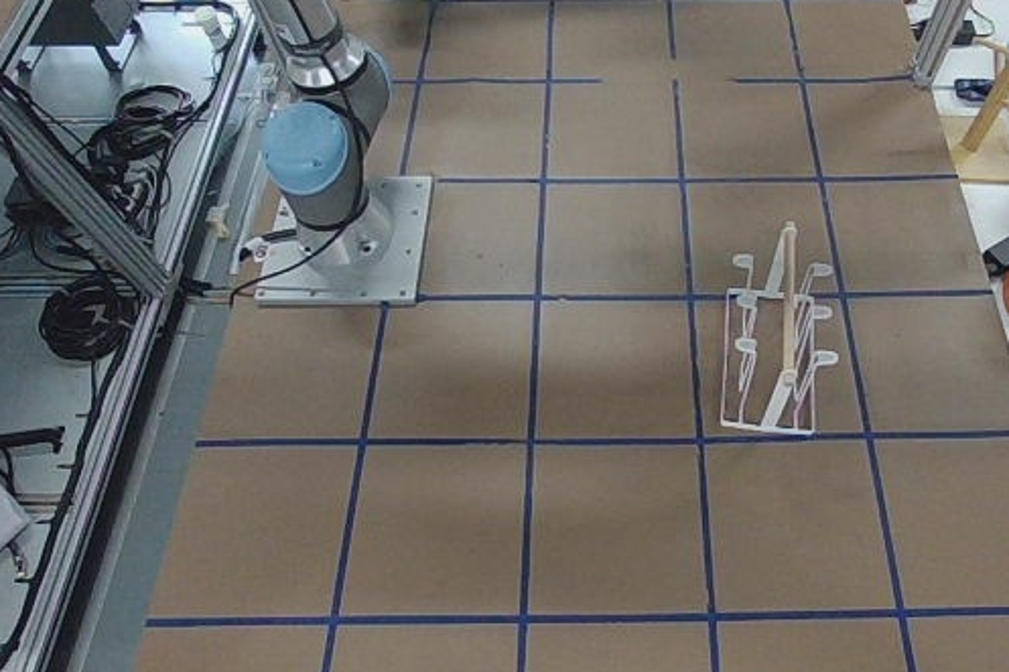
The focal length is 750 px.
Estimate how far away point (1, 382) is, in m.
1.847
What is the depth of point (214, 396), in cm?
109.7
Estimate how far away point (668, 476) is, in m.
1.036
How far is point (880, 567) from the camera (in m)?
0.973
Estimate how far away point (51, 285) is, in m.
1.951
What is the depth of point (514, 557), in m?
0.981
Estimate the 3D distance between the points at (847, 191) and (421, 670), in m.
0.981
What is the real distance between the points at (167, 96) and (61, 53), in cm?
43.4
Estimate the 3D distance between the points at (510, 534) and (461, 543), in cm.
6.5
